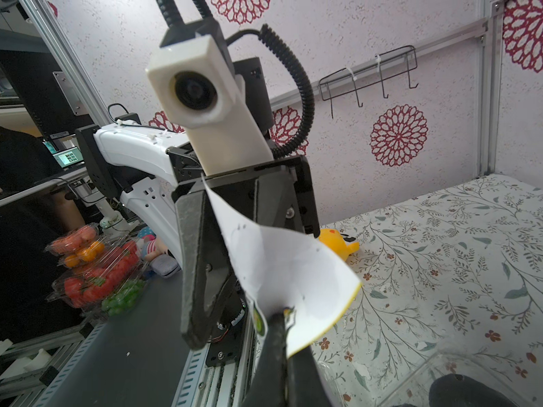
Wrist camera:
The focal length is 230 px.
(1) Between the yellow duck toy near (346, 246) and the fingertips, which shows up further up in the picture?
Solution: the yellow duck toy near (346, 246)
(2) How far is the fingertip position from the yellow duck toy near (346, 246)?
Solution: 44cm
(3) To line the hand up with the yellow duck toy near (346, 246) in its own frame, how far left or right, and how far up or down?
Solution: right: 13cm, down: 23cm
